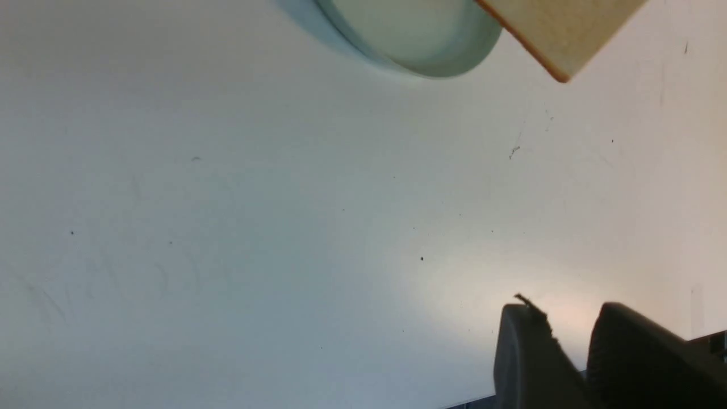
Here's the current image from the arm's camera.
what is the distance from camera to the point at [430, 184] minus the distance to the point at [46, 73]
Give it in m.
Answer:
0.137
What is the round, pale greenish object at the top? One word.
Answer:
Plate
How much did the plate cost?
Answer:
The photo doesn't show what the plate cost, so I can't tell.
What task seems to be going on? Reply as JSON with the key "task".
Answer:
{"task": "unclear, possibly moving a gripper around a tabletop with a plate on it"}
Which has the larger depth value, the point at [574, 329] or the plate at pixel [409, 34]?
Answer:
point at [574, 329]
